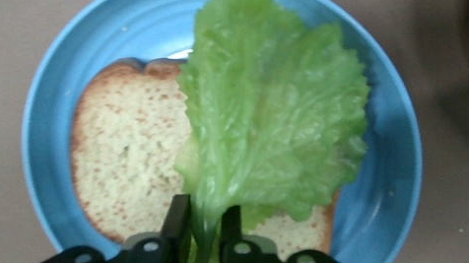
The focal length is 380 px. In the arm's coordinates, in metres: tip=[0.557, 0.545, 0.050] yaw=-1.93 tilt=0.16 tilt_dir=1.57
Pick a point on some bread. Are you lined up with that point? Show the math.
Bread: pixel (127, 149)
Where the gripper would land: (207, 220)
Error right in the picture ~ -0.044 m
Error up in the picture ~ 0.023 m
Picture right, in the arm's axes = (cos(yaw), sin(yaw)) = (cos(-1.93), sin(-1.93)) = (-0.352, -0.936)
Picture up, in the arm's axes = (-sin(yaw), cos(yaw)) = (0.936, -0.352)
Move = error right * picture right + error up * picture up = -0.044 * (-0.352, -0.936) + 0.023 * (0.936, -0.352) = (0.037, 0.033) m
Target = tip + move = (0.557, 0.545) + (0.037, 0.033) = (0.594, 0.578) m
Distance to move = sqrt(0.037**2 + 0.033**2) = 0.050 m
Lined up (within 0.02 m)? 0.050 >= 0.02, so no
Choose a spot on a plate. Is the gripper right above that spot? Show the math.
Plate: pixel (53, 109)
Where the gripper would land: (207, 220)
Error right in the picture ~ -0.091 m
Error up in the picture ~ 0.037 m
Picture right, in the arm's axes = (cos(yaw), sin(yaw)) = (cos(-1.93), sin(-1.93)) = (-0.352, -0.936)
Picture up, in the arm's axes = (-sin(yaw), cos(yaw)) = (0.936, -0.352)
Move = error right * picture right + error up * picture up = -0.091 * (-0.352, -0.936) + 0.037 * (0.936, -0.352) = (0.067, 0.072) m
Target = tip + move = (0.557, 0.545) + (0.067, 0.072) = (0.624, 0.617) m
Distance to move = sqrt(0.067**2 + 0.072**2) = 0.098 m
Lined up (within 0.02 m)? 0.098 >= 0.02, so no
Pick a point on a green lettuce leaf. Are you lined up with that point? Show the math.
Green lettuce leaf: pixel (269, 109)
Where the gripper would land: (207, 220)
Error right in the picture ~ 0.027 m
Error up in the picture ~ 0.052 m
Picture right, in the arm's axes = (cos(yaw), sin(yaw)) = (cos(-1.93), sin(-1.93)) = (-0.352, -0.936)
Picture up, in the arm's axes = (-sin(yaw), cos(yaw)) = (0.936, -0.352)
Move = error right * picture right + error up * picture up = 0.027 * (-0.352, -0.936) + 0.052 * (0.936, -0.352) = (0.039, -0.044) m
Target = tip + move = (0.557, 0.545) + (0.039, -0.044) = (0.596, 0.501) m
Distance to move = sqrt(0.039**2 + (-0.044)**2) = 0.059 m
Lined up (within 0.02 m)? 0.059 >= 0.02, so no
